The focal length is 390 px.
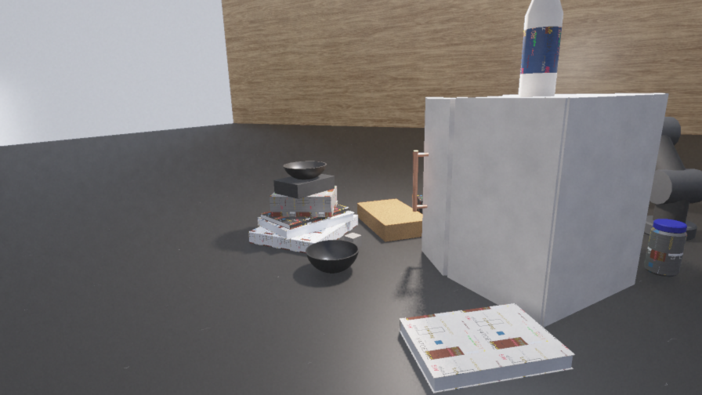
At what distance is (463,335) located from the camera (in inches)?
24.30

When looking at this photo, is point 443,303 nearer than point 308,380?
No

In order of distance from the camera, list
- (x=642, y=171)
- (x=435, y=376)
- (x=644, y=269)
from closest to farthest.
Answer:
(x=435, y=376), (x=642, y=171), (x=644, y=269)

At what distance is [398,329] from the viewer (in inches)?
26.76

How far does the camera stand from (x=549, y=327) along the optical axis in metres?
0.68

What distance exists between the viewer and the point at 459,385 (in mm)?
542

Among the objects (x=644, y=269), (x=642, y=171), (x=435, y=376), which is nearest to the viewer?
(x=435, y=376)

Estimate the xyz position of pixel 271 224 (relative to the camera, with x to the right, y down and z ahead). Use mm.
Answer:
(-218, 74, 1075)

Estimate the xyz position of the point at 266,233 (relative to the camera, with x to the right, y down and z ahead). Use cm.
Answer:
(-23.0, 9.7, 107.2)

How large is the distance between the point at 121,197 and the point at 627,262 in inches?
68.58

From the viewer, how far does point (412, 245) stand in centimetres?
104.9

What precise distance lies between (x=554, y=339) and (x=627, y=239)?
0.998ft

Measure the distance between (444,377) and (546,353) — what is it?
16.3 centimetres

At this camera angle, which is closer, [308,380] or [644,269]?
[308,380]

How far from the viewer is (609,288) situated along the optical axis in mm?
765

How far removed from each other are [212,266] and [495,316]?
0.65 m

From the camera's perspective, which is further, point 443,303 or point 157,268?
point 157,268

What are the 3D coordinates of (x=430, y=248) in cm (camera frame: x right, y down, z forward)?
(19.1, 12.3, 94.0)

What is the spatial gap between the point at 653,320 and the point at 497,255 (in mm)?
283

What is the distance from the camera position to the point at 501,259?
2.389ft

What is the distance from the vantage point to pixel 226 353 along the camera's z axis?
626 millimetres

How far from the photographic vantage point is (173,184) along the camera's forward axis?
6.082 ft

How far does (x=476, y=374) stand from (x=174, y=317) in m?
0.54
